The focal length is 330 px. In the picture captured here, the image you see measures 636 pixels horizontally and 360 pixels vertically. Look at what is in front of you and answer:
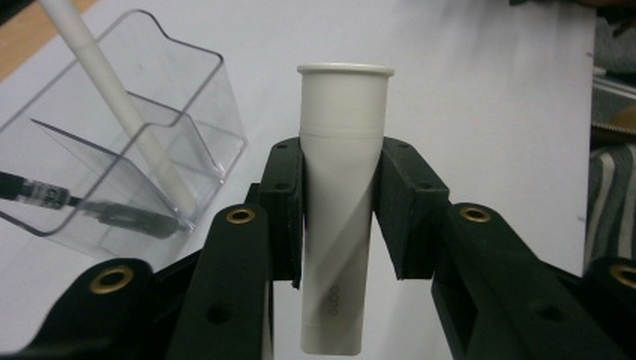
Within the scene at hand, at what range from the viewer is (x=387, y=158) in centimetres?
9.4

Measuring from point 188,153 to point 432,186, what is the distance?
0.511ft

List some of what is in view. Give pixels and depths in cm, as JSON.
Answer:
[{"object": "white tube", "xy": [341, 197], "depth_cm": 9.7}]

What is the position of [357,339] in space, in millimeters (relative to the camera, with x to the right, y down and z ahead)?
(14, 54, 108)

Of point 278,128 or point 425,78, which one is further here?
point 425,78

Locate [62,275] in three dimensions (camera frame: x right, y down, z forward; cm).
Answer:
(-17.2, 6.5, 21.8)

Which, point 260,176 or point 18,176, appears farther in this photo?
point 260,176

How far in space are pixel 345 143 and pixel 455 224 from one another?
1.41 inches

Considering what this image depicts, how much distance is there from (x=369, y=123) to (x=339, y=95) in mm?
12

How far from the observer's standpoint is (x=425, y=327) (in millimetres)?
200

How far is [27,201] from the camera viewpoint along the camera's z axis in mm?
151

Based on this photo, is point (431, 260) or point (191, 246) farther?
point (191, 246)

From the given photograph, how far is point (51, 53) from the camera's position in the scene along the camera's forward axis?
329 mm

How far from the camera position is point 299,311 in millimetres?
207

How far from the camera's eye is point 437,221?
0.08 metres

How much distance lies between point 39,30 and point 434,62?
16.88 inches

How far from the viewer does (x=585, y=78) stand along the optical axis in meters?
0.30

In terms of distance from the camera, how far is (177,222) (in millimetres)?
211
